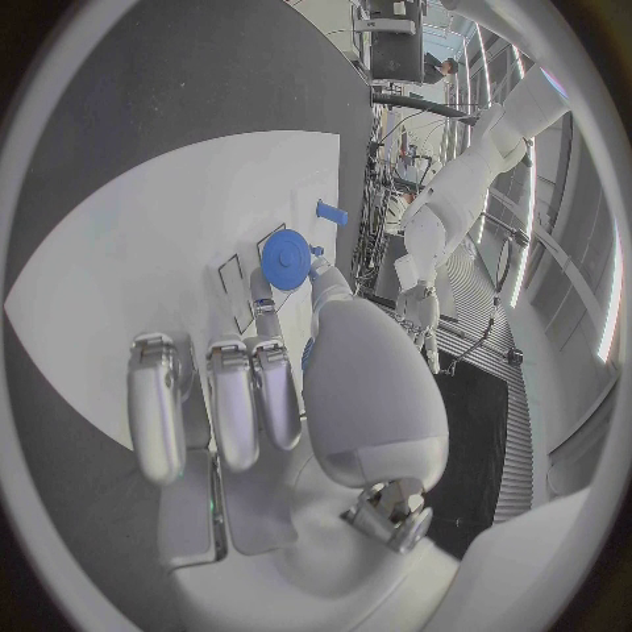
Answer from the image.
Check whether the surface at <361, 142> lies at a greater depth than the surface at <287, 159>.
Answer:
Yes.
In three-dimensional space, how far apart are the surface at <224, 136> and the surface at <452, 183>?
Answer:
Roughly 37.0 centimetres.
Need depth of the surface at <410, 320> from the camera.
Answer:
Roughly 34.3 centimetres.
